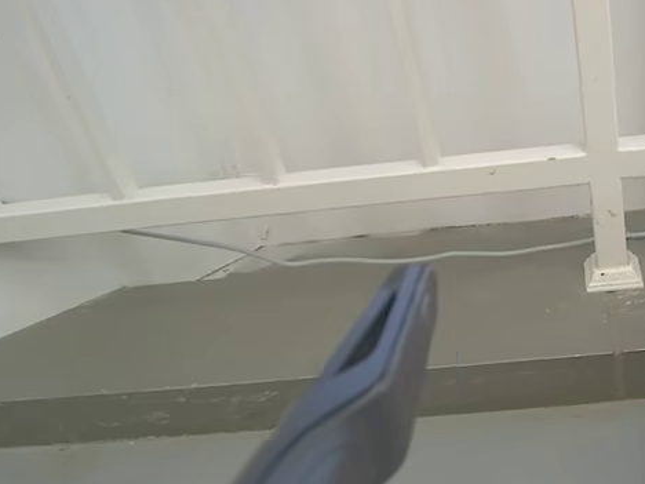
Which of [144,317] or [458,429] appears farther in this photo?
[144,317]

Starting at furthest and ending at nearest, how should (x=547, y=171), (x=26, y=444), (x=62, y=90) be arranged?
1. (x=26, y=444)
2. (x=62, y=90)
3. (x=547, y=171)

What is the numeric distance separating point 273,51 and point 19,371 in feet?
1.778

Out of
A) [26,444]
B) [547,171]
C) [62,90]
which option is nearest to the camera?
[547,171]

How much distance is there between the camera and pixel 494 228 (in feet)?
3.300

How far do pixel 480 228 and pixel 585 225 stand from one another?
0.535ft

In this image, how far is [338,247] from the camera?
1105 mm

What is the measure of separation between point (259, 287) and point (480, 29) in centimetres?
48.6

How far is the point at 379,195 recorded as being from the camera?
2.711ft

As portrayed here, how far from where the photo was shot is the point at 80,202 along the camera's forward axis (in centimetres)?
97.7

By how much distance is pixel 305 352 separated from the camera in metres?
0.870

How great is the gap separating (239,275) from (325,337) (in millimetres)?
256

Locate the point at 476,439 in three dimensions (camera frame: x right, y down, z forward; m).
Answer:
(0.167, 0.223, 0.750)

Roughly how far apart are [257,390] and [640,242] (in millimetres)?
529

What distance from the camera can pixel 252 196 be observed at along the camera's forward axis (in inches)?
34.53

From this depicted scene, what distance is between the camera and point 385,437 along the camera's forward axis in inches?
3.44

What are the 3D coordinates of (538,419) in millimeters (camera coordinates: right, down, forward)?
(238, 206, 742)

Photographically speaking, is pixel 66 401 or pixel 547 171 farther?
pixel 66 401

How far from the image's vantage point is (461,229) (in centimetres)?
103.7

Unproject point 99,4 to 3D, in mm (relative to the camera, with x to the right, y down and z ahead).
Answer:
(-305, -338, 1085)

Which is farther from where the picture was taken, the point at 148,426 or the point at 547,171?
the point at 148,426

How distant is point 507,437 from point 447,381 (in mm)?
93

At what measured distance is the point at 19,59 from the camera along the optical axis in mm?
1011
